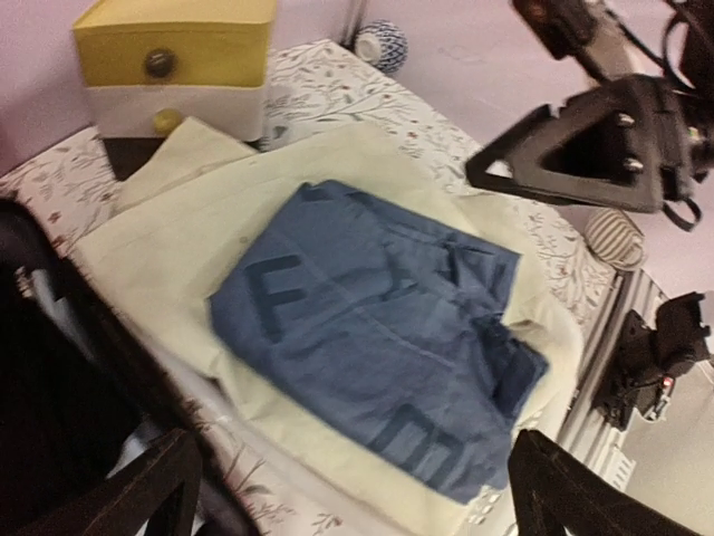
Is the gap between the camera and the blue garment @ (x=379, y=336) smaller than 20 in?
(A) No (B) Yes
B
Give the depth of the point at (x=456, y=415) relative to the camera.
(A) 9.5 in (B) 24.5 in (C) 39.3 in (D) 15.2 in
A
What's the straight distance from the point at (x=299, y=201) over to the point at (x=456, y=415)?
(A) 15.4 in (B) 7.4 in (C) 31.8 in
B
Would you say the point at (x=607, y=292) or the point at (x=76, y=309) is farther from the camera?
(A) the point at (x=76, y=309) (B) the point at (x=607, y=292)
B
